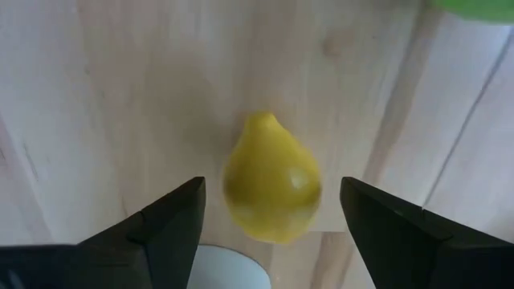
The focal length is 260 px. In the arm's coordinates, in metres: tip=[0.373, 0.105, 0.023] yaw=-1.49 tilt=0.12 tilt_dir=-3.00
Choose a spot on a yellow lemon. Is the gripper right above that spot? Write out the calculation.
Yellow lemon: pixel (273, 184)
Spot straight below the gripper: (281, 187)
Offset right in the image ≈ -0.004 m
Offset up in the image ≈ 0.003 m
Image right, in the arm's axes = (cos(yaw), sin(yaw)) = (cos(-1.49), sin(-1.49)) = (0.081, -0.997)
Image up, in the arm's axes = (-sin(yaw), cos(yaw)) = (0.997, 0.081)
Move = offset right × image right + offset up × image up = -0.004 × (0.081, -0.997) + 0.003 × (0.997, 0.081) = (0.003, 0.004) m
Goal = tip + move = (0.373, 0.105) + (0.003, 0.004) = (0.376, 0.109) m
Length of the move = √(0.003² + 0.004²) = 0.005 m
Lined up (within 0.02 m)? 0.005 < 0.02, so yes
